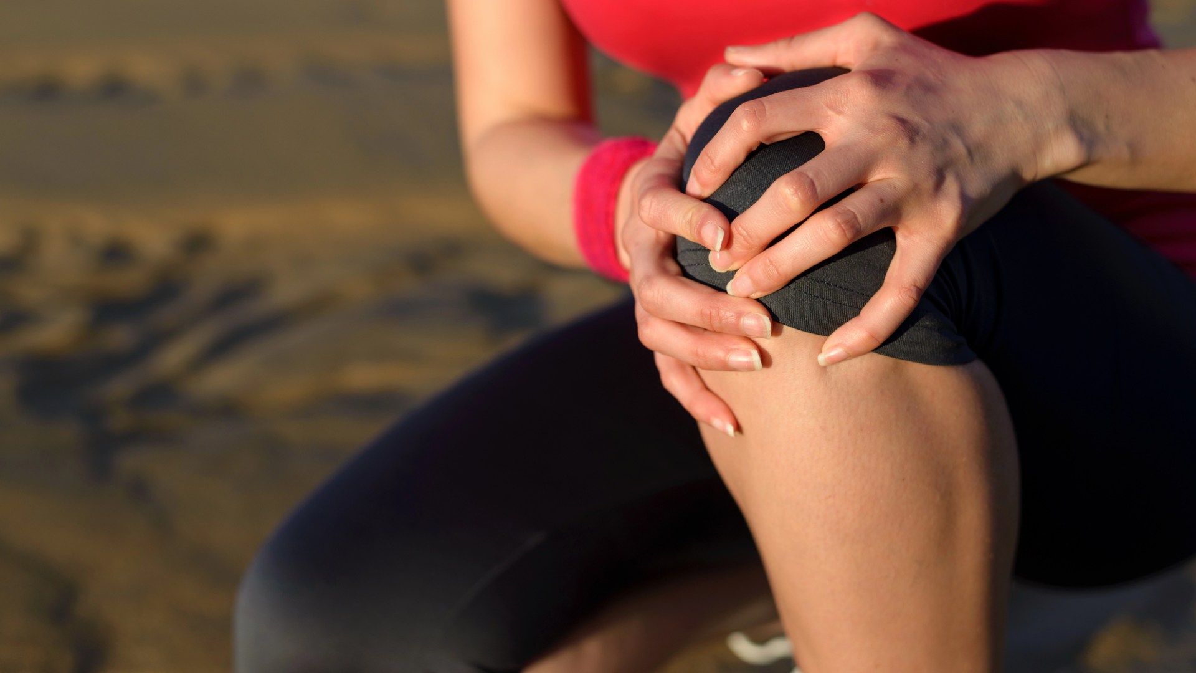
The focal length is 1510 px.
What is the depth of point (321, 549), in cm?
74.9
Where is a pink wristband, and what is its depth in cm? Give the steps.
Position in the image: (604, 200)
Endpoints: (592, 268), (615, 138)
Size in the image = √((615 − 592)² + (268 − 138)²) = 132 px
Actual size ≈ 6.5 cm
Depth = focal length × actual size / size in the image = 1510 × 6.5 / 132 = 74.4 cm
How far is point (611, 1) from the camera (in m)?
0.747
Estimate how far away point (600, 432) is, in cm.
76.9
